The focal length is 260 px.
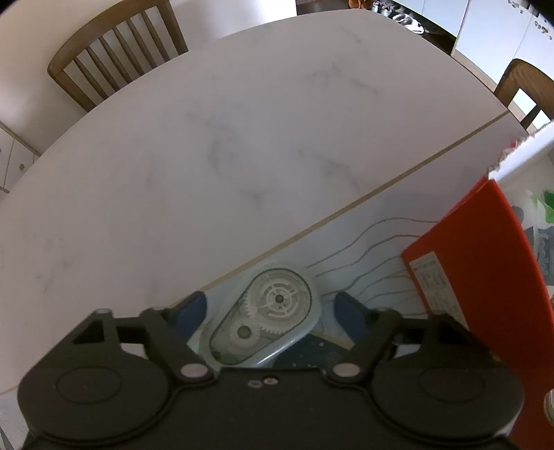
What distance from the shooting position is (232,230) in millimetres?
179

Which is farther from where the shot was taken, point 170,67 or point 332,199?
point 170,67

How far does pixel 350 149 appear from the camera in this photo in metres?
0.186

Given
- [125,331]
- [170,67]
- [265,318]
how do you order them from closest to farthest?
1. [125,331]
2. [265,318]
3. [170,67]

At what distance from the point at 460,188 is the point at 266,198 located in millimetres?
155

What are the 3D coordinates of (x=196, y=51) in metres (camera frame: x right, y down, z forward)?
(-0.098, -0.231, 0.249)

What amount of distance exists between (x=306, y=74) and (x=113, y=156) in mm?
208

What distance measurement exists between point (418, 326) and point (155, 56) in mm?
942

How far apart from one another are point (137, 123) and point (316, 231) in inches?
8.36

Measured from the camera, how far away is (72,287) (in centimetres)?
18.3

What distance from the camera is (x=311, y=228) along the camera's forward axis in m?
0.172

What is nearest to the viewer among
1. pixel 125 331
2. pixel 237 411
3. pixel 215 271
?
pixel 237 411

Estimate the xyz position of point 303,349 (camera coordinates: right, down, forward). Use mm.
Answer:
(17, 67, 144)

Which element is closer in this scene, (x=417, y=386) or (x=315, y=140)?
(x=417, y=386)

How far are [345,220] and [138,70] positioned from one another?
87.6cm

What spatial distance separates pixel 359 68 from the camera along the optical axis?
8.33 inches

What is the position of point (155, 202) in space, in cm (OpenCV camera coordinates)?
(-9.6, -2.9, 19.3)

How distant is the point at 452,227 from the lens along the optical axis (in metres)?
0.087

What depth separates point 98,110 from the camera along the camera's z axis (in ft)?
0.797

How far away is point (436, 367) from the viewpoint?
5.1 cm

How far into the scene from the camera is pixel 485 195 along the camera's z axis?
0.205 ft

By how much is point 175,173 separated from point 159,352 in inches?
6.60

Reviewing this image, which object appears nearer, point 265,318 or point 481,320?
point 481,320
